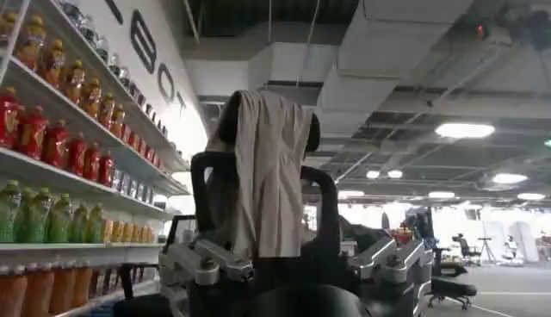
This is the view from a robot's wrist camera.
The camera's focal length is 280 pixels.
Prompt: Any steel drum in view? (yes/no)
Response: no

Prompt: I want to know how far the chair @ <327, 207> is from the camera. Tell me briefly.
Response: Close to 73.7 cm.

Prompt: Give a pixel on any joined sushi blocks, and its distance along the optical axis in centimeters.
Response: I can't find the joined sushi blocks in this picture.

